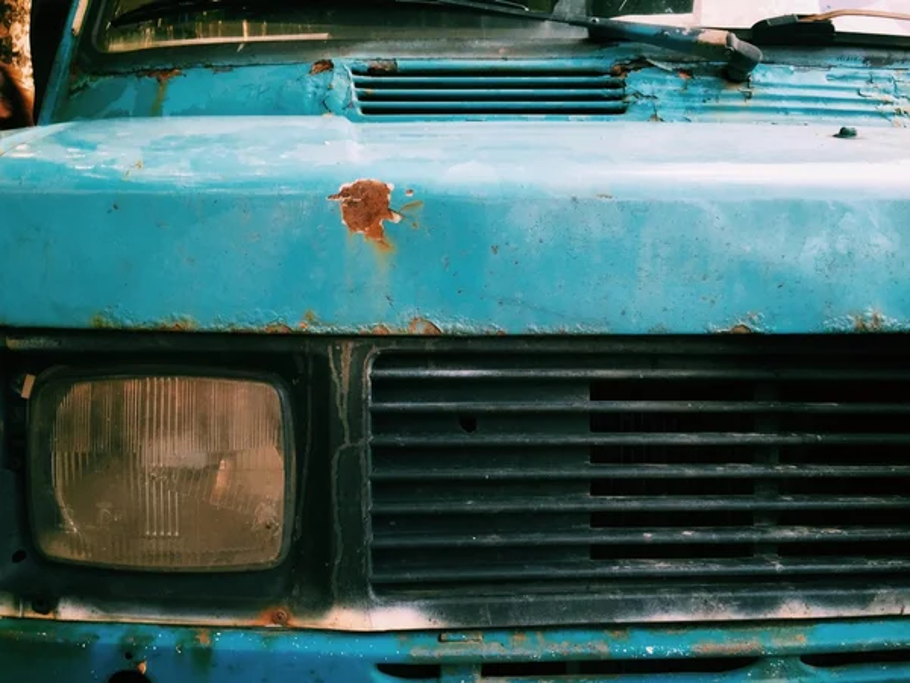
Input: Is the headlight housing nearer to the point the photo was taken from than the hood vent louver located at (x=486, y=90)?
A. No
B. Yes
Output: B. Yes
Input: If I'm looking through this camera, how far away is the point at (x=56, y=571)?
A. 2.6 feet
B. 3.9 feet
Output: B. 3.9 feet
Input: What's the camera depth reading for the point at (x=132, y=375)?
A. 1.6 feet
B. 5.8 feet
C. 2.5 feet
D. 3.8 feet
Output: D. 3.8 feet
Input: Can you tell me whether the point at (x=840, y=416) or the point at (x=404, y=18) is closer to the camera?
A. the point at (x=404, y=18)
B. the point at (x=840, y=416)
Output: B. the point at (x=840, y=416)
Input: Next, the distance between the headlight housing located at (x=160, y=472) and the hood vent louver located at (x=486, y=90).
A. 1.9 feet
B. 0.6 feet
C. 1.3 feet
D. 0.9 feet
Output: A. 1.9 feet
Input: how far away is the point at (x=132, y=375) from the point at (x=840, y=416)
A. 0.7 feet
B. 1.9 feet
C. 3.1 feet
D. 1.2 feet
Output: B. 1.9 feet
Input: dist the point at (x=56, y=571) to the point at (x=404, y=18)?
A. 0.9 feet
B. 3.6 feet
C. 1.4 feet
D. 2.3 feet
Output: D. 2.3 feet
